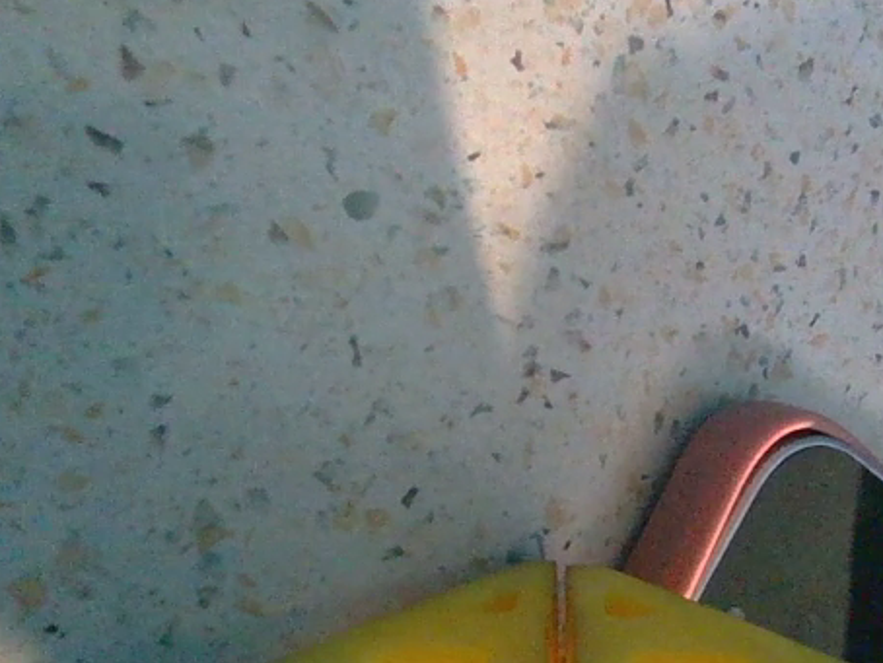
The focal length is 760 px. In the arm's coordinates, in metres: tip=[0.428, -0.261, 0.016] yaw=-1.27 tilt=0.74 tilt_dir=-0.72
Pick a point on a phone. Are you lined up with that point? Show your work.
Phone: pixel (780, 527)
Spot straight below the gripper: (547, 597)
Error right in the image: about 0.033 m
Error up in the image: about 0.005 m
Image right, in the arm's axes = (cos(yaw), sin(yaw)) = (cos(-1.27), sin(-1.27)) = (0.296, -0.955)
Image up, in the arm's axes = (-sin(yaw), cos(yaw)) = (0.955, 0.296)
Move = error right * image right + error up * image up = 0.033 * (0.296, -0.955) + 0.005 * (0.955, 0.296) = (0.015, -0.030) m
Goal = tip + move = (0.428, -0.261) + (0.015, -0.030) = (0.443, -0.291) m
Distance to move = sqrt(0.015^2 + (-0.030)^2) = 0.034 m
Lined up (within 0.02 m)? 0.034 >= 0.02, so no
